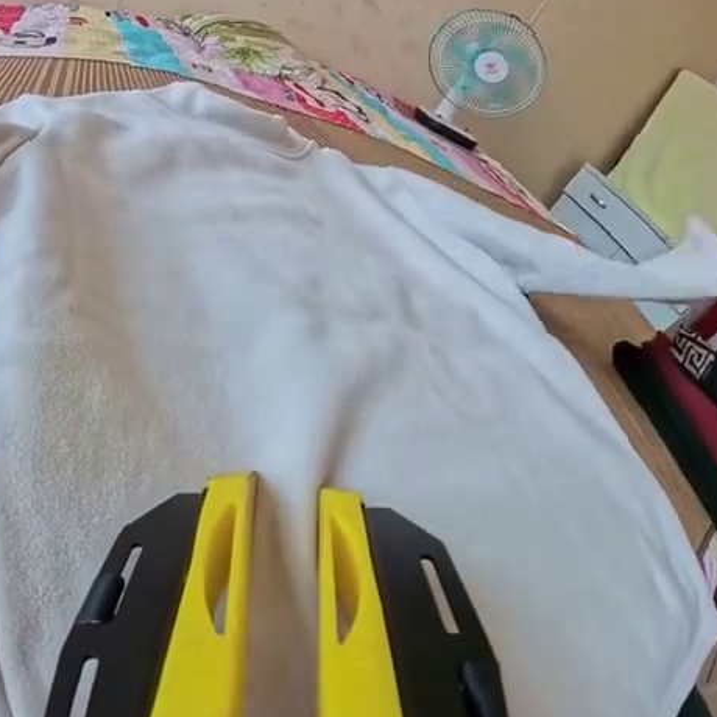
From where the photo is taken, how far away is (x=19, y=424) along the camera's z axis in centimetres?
11.0

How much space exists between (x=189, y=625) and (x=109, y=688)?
19mm

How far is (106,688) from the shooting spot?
0.050m

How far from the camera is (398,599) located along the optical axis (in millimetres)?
81

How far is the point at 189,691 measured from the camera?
0.053m

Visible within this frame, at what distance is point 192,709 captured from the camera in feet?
0.164

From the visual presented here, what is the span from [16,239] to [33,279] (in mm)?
35

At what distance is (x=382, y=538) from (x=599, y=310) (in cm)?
82.7

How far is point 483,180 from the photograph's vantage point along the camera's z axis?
1117 millimetres

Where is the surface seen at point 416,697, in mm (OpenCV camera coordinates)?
(12, 55, 59)

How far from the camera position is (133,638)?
0.199ft

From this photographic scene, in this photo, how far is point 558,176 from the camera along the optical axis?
213.4cm

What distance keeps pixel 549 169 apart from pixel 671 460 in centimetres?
196.1

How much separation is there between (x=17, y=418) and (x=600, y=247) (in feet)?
7.818

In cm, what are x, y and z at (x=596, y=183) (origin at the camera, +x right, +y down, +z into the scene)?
(118.9, -94.2, 205.5)

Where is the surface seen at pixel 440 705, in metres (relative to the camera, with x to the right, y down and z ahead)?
(0.016, 0.056, 0.058)

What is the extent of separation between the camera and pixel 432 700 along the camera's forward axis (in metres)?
0.059
